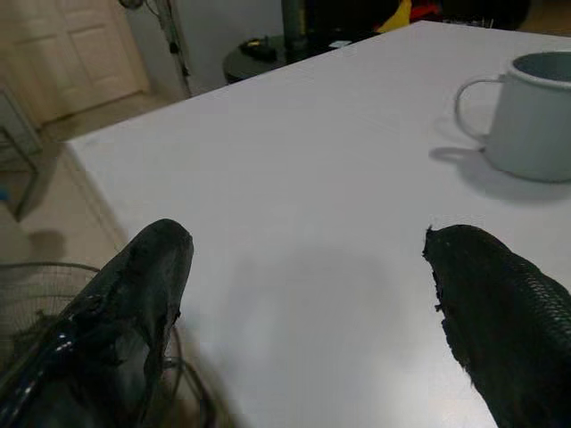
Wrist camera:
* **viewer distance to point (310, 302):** 21.9 cm
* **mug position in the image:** (533, 114)
